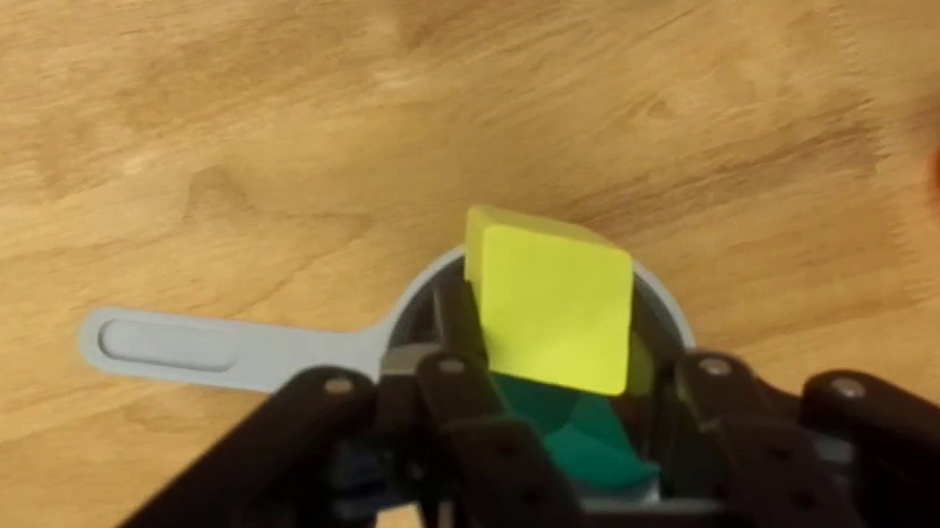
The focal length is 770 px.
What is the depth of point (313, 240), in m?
0.268
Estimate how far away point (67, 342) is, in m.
0.276
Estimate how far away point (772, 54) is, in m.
0.255
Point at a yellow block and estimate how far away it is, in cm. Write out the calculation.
Location: (548, 273)
Opposite edges: (472, 286), (630, 317)
Size in pixels = sqrt((630 - 472)**2 + (317 - 286)**2) = 161 px
Real size ~ 3.1 cm
Distance from the camera = focal length * real size / size in pixels = 770 * 3.1 / 161 = 14.8 cm
